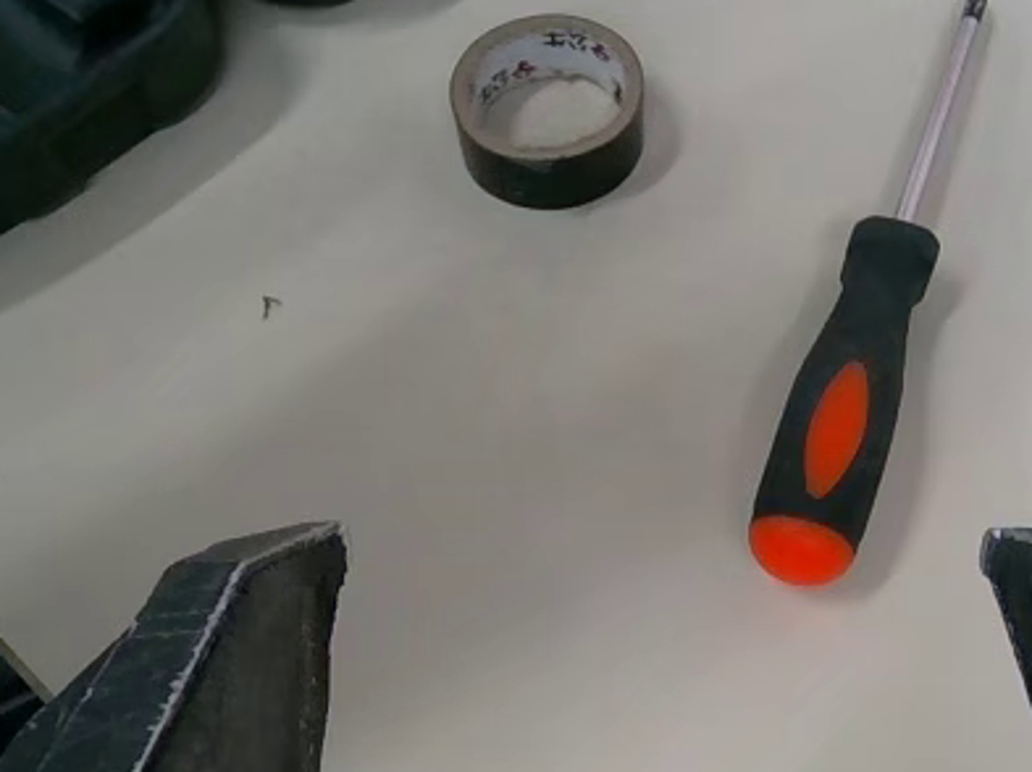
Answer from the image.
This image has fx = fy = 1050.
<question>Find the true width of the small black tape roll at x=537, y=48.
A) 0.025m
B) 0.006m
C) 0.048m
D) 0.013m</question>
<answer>C)</answer>
